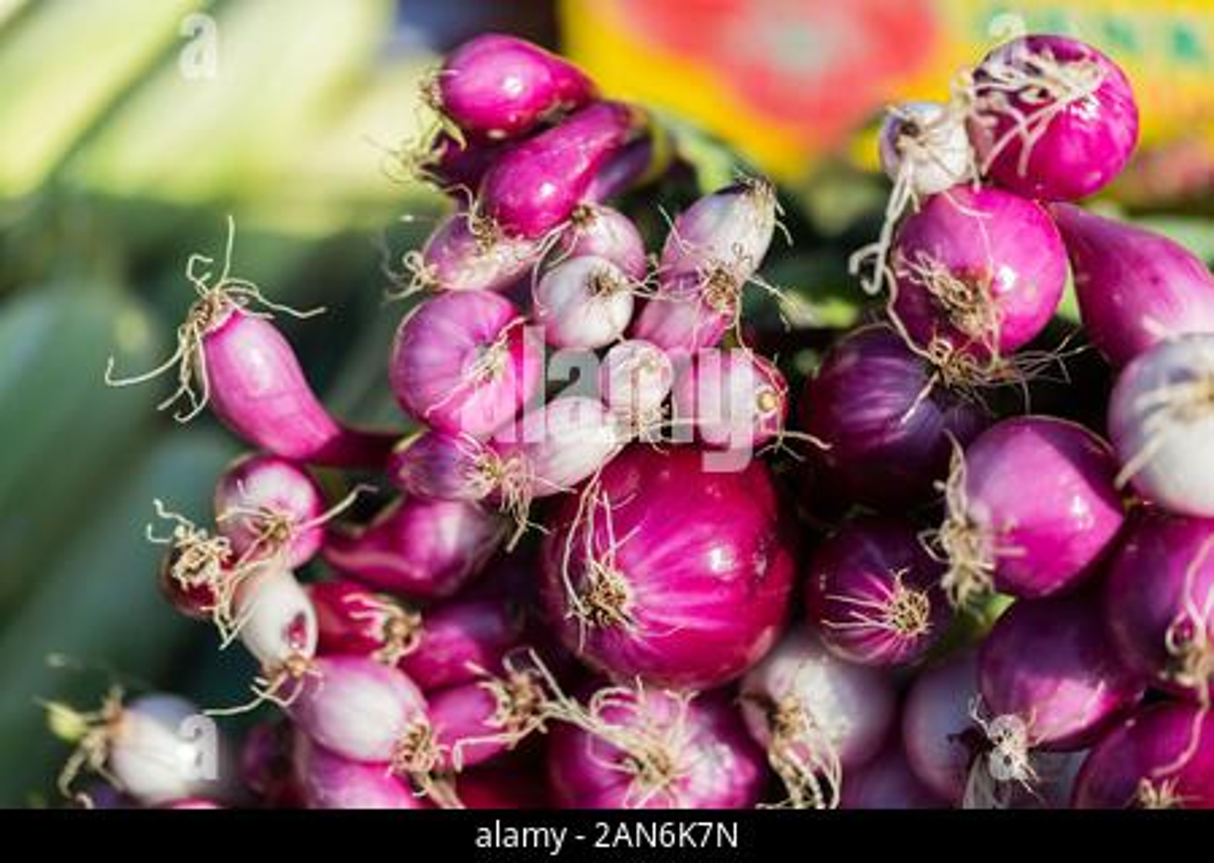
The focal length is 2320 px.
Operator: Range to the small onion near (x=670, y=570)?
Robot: ~22 inches.
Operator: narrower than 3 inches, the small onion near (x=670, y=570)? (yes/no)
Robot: Yes.
